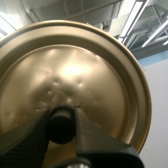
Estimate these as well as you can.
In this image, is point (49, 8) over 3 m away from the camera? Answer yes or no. No.
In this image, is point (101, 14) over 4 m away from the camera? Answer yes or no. No.
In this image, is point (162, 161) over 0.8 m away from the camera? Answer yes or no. No.
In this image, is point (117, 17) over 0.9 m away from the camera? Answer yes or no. Yes.
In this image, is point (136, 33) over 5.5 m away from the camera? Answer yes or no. No.
